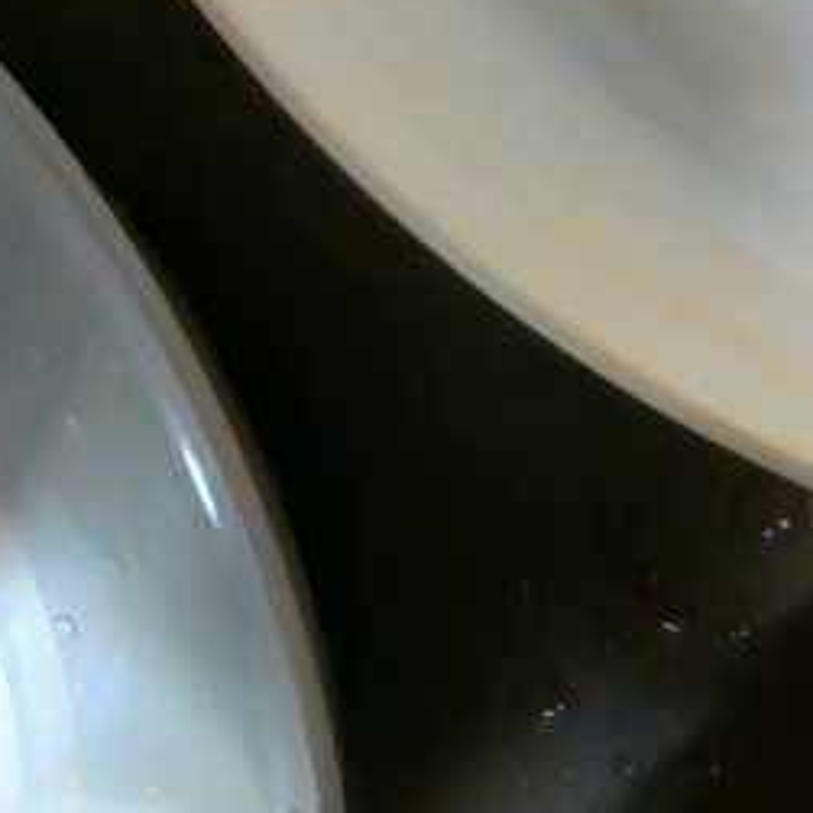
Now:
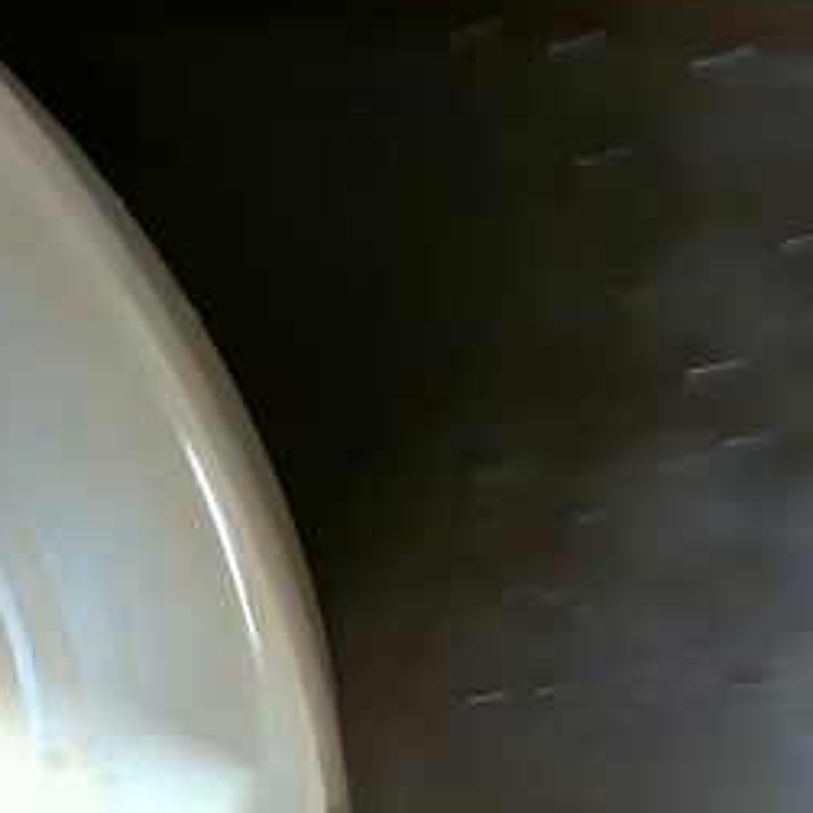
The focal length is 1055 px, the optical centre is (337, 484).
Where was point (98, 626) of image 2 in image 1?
out of view
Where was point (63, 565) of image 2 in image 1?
out of view
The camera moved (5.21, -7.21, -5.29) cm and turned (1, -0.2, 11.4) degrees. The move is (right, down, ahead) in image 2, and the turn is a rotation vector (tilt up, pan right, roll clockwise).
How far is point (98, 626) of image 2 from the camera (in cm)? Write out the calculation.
Match in image 1: out of view, so can't triangulate
Depth ≈ 10.7 cm
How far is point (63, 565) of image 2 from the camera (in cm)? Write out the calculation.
Match in image 1: out of view, so can't triangulate
Depth ≈ 10.6 cm
